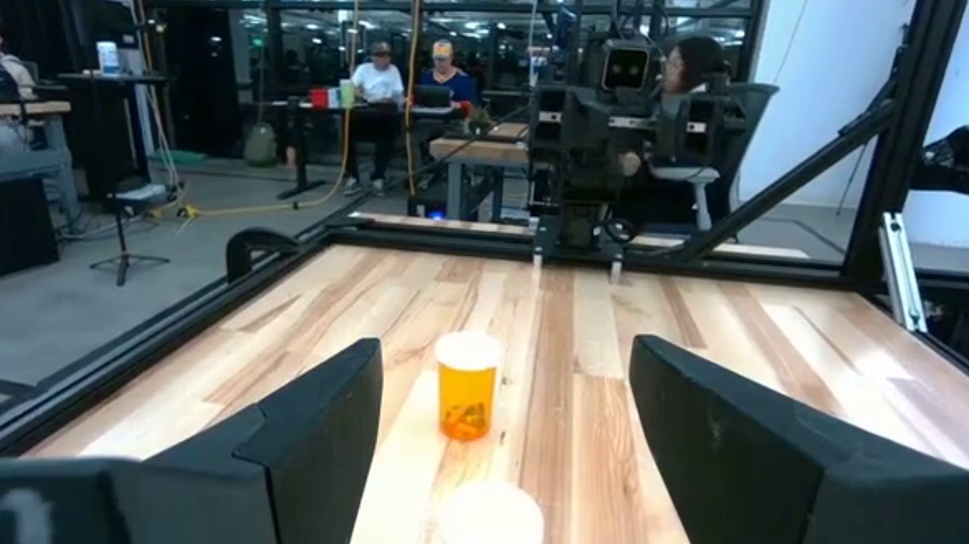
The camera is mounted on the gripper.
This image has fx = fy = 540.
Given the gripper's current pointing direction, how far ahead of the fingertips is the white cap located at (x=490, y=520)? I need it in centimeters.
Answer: 8.2
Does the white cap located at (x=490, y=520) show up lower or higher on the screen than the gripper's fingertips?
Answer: lower
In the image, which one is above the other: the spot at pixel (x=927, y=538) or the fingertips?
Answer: the fingertips
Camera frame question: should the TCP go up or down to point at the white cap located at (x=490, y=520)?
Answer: down
